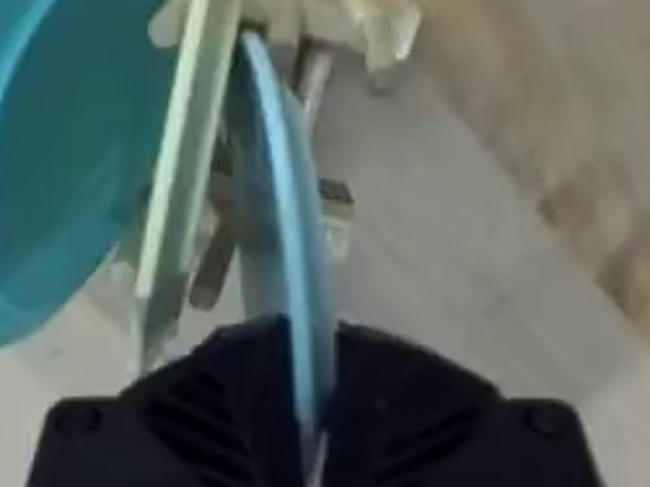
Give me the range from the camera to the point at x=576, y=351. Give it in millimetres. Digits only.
337

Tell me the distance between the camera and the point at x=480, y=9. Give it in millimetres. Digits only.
285

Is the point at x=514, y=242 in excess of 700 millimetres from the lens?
Nope

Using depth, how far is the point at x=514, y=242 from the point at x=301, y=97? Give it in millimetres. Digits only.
88

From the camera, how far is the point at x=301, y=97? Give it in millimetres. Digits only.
289

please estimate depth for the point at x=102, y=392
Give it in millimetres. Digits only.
344

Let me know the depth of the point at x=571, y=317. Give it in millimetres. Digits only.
331

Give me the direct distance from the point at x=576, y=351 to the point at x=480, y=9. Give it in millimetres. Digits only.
127

